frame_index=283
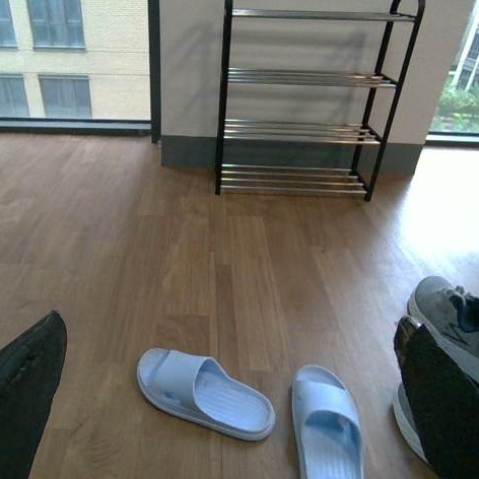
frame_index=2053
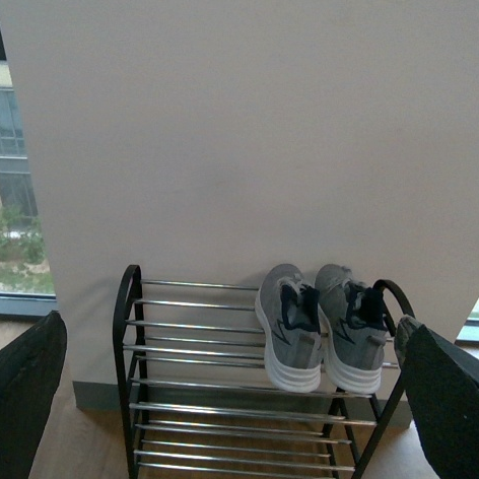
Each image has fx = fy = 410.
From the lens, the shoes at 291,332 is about 56.8 cm away.
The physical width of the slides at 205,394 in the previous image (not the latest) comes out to 10.0 cm.
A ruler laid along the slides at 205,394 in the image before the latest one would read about 23.5 cm.
